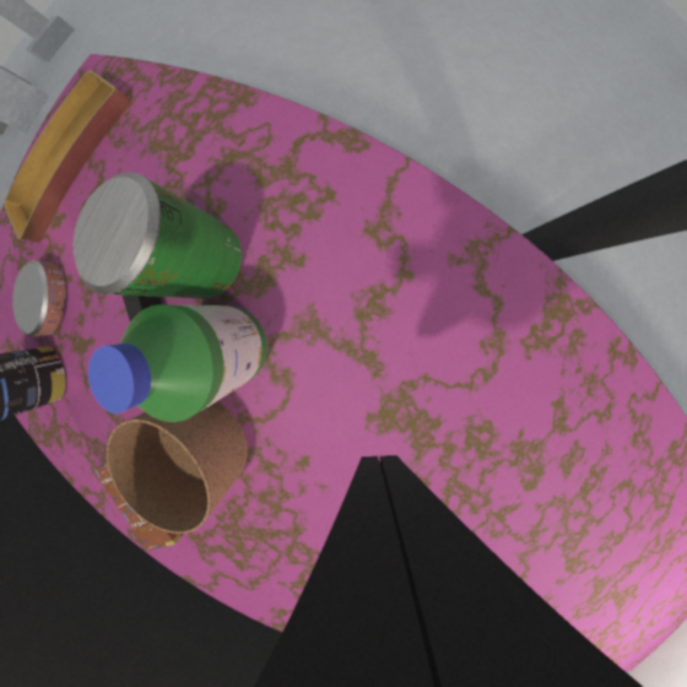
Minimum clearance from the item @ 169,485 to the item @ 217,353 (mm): 17 mm
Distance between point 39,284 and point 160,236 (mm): 246 mm
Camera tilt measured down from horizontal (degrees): 83°
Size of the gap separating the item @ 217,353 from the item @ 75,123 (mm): 258 mm
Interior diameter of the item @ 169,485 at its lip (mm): 90 mm
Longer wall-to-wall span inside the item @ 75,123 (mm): 200 mm
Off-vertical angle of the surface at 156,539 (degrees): 90°
